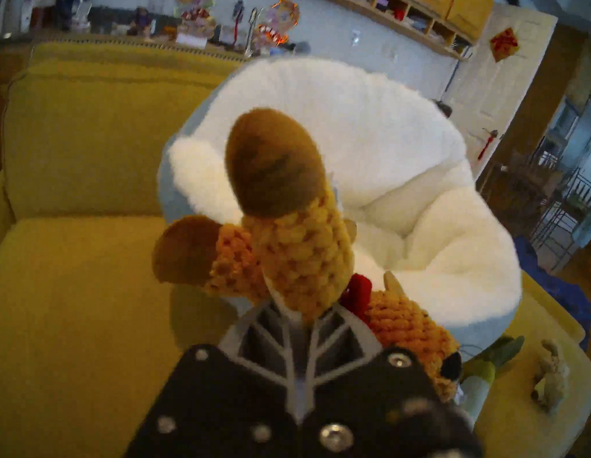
1. Point column 486, row 255 or point column 436, row 90: which one is nearer the camera?
A) point column 486, row 255
B) point column 436, row 90
A
2. Camera-to-point column 377, row 324 range?
A) 12.3 cm
B) 5.7 cm
C) 2.6 cm
A
3. Along the viewing direction, how far away is point column 48, row 212?
A) 28.9 cm
B) 46.6 cm
B
4. Please compare point column 533, row 423 and point column 132, row 120 and say which is nearer to the camera.
A) point column 533, row 423
B) point column 132, row 120
A
